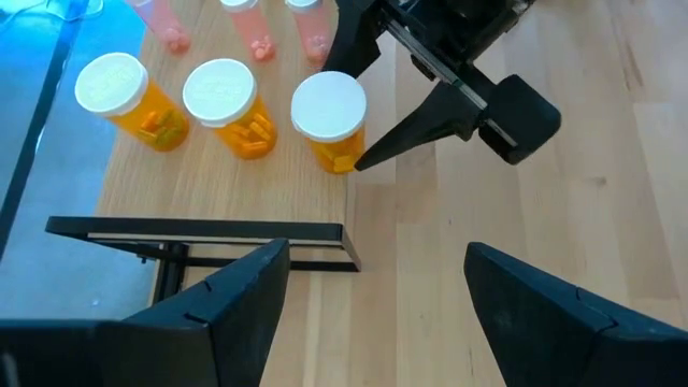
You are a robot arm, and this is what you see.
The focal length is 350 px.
To fit around the yellowish bottle at (118,95), the fingers should spread 40 millimeters.
